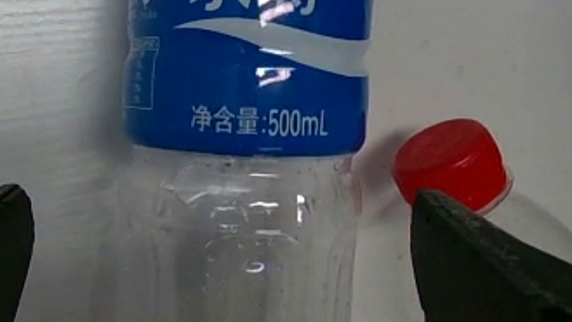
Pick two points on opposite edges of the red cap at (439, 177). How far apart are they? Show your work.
Physical span ≈ 3.1 cm
Edge pixels: (402, 196), (497, 149)
Span in the image = sqrt((497 - 402)^2 + (196 - 149)^2) = 106 px
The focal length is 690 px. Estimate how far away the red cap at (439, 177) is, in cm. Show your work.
Distance = focal length * physical span / span in the image = 690 * 3.1 / 106 = 20.2 cm
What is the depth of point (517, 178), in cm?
25.7
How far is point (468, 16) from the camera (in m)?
0.242
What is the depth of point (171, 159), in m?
0.170
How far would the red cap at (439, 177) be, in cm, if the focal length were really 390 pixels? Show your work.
Distance = focal length * physical span / span in the image = 390 * 3.1 / 106 = 11.4 cm
